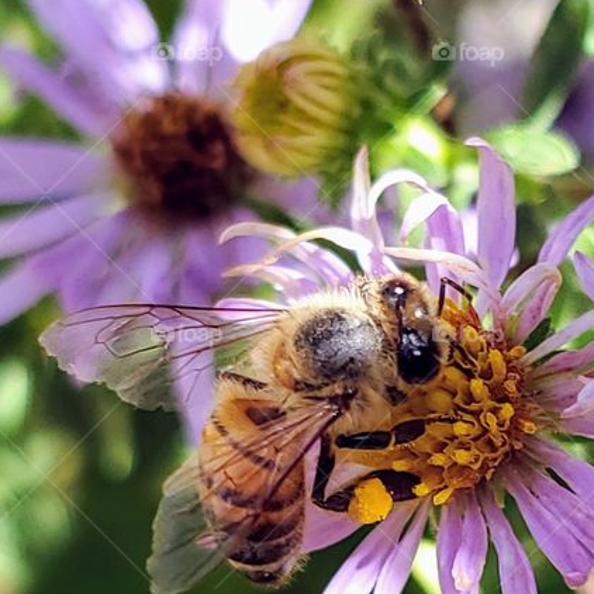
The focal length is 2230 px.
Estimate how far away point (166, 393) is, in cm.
10.2
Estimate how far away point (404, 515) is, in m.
0.099
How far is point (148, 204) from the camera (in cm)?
11.7
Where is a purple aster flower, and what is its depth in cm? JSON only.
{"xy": [501, 424], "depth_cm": 9.9}
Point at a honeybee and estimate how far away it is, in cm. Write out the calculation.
Location: (262, 408)
Endpoints: (163, 487), (448, 330)
Size in the image = sqrt((448 - 163)**2 + (487 - 330)**2) = 325 px
Physical size ~ 1.4 cm
Distance from the camera = focal length * physical size / size in the image = 2230 * 1.4 / 325 = 9.6 cm
